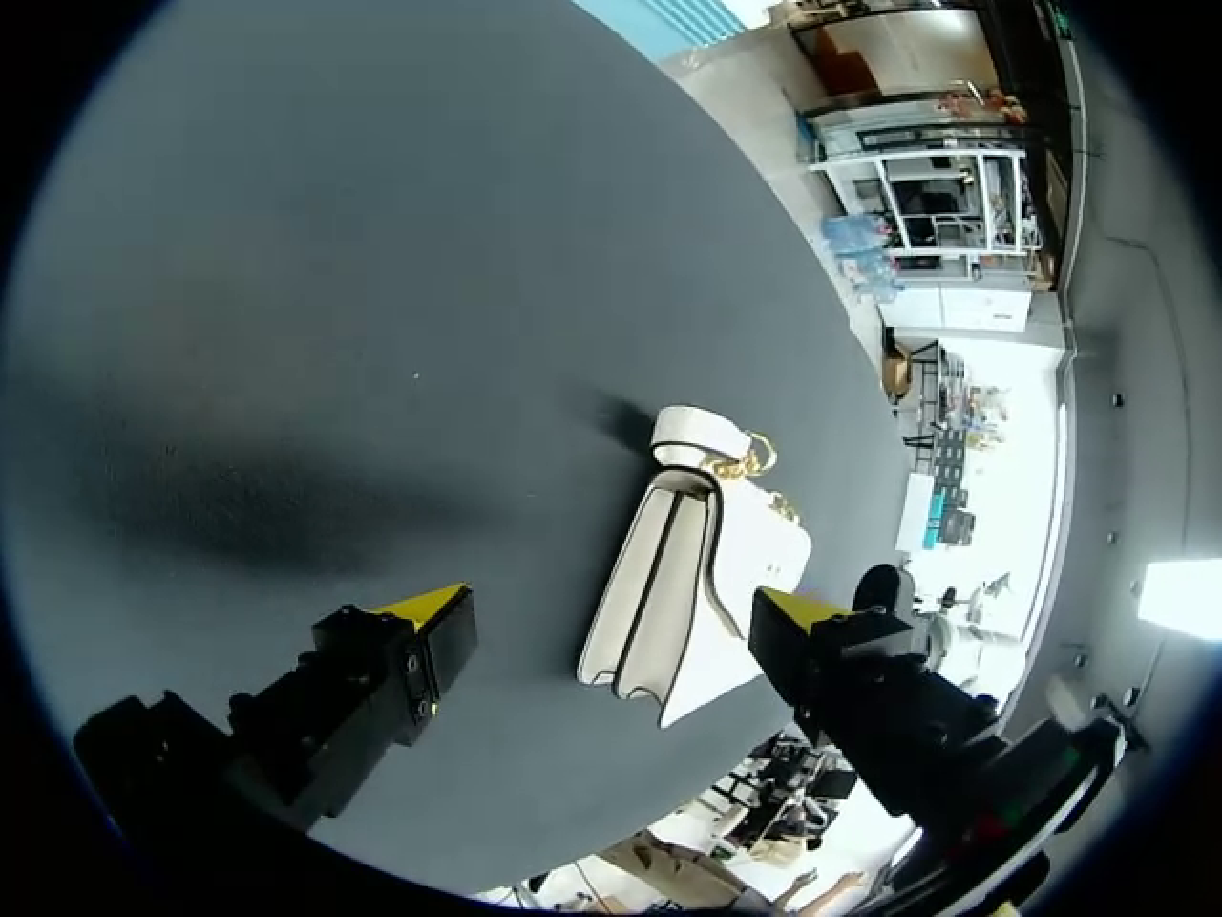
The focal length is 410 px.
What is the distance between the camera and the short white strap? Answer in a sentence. From the look of it, the short white strap is 19.5 cm from the camera.
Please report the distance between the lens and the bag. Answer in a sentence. The distance from the camera to the bag is 20.1 cm.
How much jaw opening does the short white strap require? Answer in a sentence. Side to side, the width of the short white strap is about 3.0 cm.
